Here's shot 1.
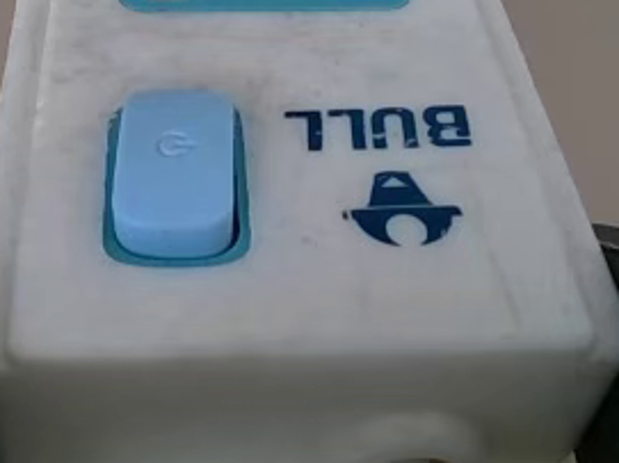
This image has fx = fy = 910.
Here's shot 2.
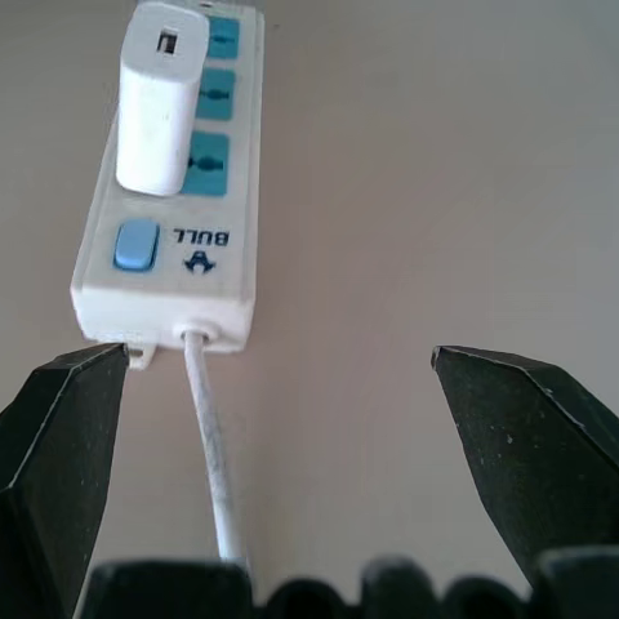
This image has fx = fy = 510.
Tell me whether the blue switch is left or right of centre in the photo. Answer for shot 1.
Left
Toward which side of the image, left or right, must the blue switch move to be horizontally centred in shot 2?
Right
